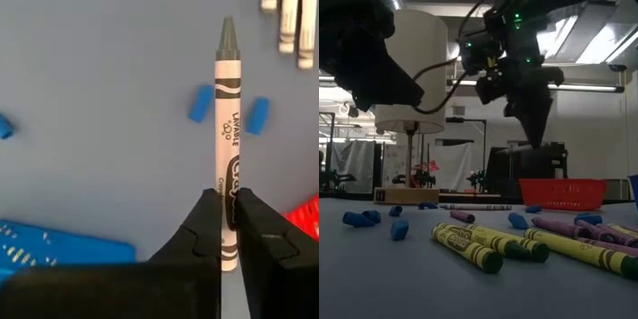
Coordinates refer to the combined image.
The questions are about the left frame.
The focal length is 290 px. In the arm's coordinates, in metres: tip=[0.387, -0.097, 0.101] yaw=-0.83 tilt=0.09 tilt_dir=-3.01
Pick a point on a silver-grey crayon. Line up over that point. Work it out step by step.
Silver-grey crayon: pixel (226, 105)
Spot straight below the gripper: (223, 123)
Error right in the picture ~ -0.002 m
Error up in the picture ~ 0.040 m
Picture right, in the arm's axes = (cos(yaw), sin(yaw)) = (cos(-0.83), sin(-0.83)) = (0.675, -0.738)
Picture up, in the arm's axes = (-sin(yaw), cos(yaw)) = (0.738, 0.675)
Move = error right * picture right + error up * picture up = -0.002 * (0.675, -0.738) + 0.040 * (0.738, 0.675) = (0.028, 0.028) m
New position = tip + move = (0.387, -0.097) + (0.028, 0.028) = (0.415, -0.069) m
Length of the move = sqrt(0.028**2 + 0.028**2) = 0.040 m
Lined up to begin with (within 0.02 m)? 0.040 >= 0.02, so no
